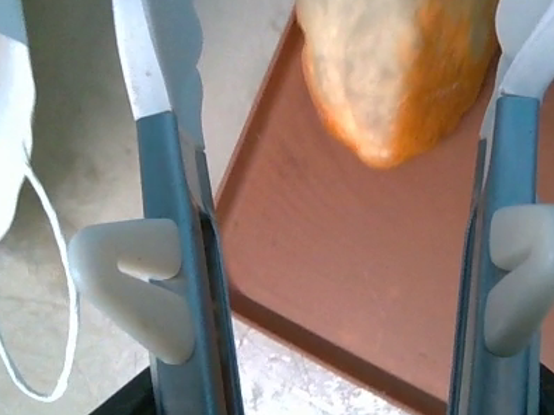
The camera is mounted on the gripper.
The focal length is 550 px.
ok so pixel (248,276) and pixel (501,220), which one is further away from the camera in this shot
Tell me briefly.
Pixel (248,276) sits farther back.
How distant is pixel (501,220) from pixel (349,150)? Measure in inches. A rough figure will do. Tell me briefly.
8 inches
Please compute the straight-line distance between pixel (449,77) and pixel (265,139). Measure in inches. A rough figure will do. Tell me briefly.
4 inches or so.
